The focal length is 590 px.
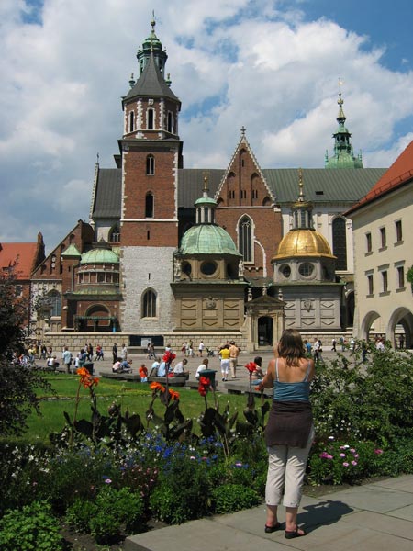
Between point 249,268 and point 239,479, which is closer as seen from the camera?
point 239,479

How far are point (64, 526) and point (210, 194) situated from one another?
53264mm

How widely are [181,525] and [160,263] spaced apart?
43207 millimetres

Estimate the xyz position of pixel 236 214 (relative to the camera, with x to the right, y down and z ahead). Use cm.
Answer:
(279, -570, 5472)

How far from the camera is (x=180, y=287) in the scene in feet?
152

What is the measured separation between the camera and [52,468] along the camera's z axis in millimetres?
6156

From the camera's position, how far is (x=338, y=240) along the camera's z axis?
187 feet

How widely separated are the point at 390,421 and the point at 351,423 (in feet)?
1.94

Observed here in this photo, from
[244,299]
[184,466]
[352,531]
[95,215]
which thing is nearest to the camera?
[352,531]

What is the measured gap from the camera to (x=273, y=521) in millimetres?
5184

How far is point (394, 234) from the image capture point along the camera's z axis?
3400 cm

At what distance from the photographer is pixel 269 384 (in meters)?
5.57

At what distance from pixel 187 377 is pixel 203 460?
1427cm

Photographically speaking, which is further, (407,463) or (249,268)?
(249,268)

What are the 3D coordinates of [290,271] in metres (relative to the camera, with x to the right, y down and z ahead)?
(6.98, -0.34, 48.72)

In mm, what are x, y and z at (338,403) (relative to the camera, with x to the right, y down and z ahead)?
(1895, 1842, 8430)

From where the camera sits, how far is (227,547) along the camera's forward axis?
481 centimetres

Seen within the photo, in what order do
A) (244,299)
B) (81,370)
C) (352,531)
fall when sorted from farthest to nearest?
(244,299)
(81,370)
(352,531)

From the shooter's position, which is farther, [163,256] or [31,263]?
[31,263]

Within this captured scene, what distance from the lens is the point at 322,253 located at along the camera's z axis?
49.2 m

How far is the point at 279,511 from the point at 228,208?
49.8m

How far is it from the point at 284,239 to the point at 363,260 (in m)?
13.8

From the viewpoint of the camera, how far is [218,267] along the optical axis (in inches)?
1875
